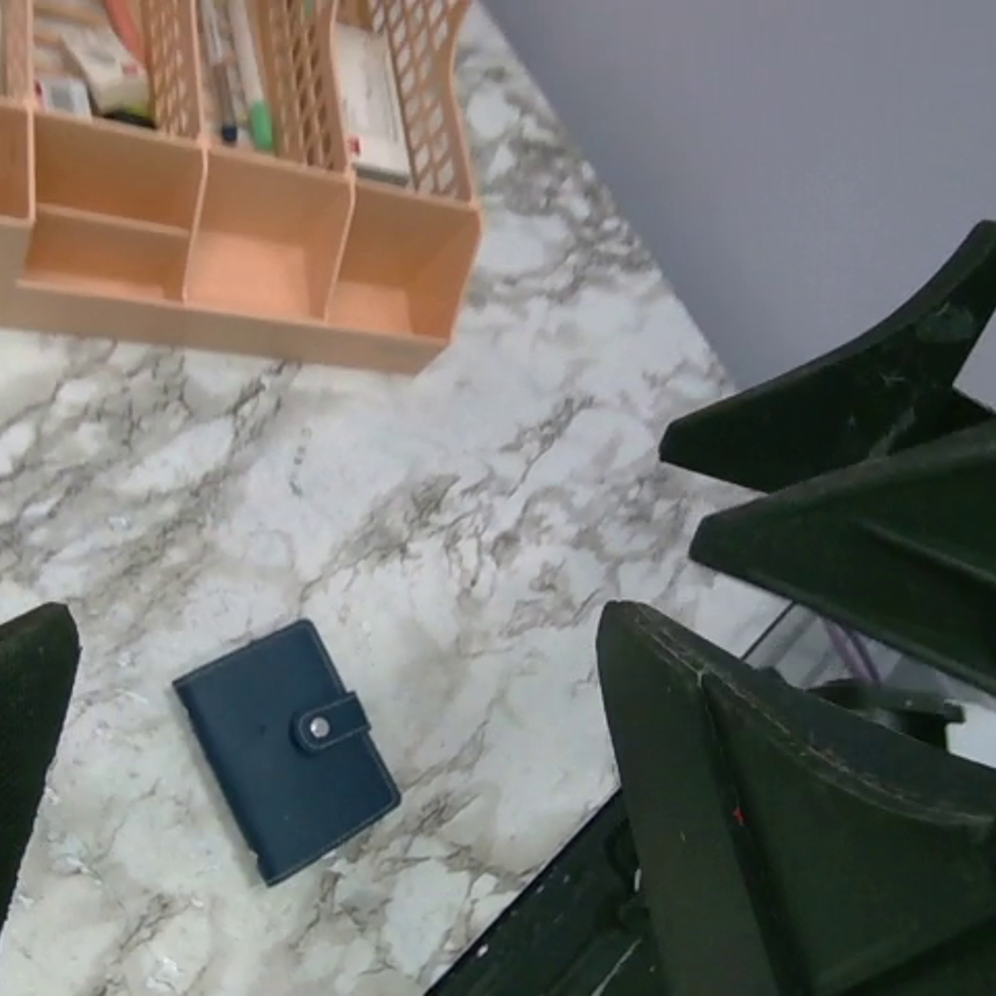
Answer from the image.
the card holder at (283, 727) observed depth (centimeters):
43.0
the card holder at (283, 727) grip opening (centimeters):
7.9
